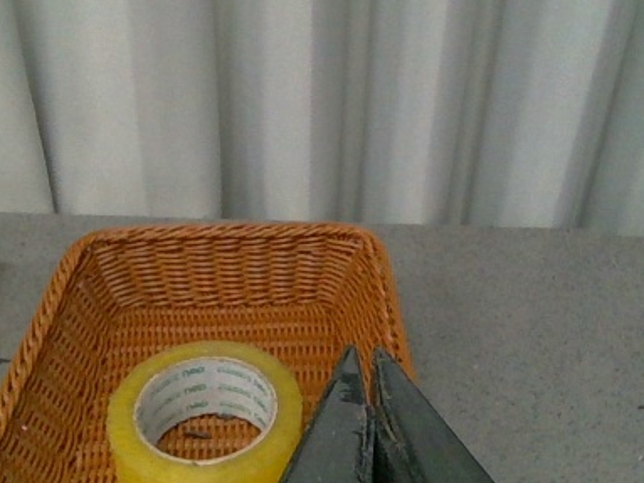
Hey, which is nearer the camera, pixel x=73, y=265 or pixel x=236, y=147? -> pixel x=73, y=265
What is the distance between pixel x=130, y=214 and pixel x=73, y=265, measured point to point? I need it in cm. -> 20.2
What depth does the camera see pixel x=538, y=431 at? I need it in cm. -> 46.8
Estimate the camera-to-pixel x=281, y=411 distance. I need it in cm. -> 38.5
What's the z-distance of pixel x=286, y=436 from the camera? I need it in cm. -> 36.9
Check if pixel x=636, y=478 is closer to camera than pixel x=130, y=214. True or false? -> true
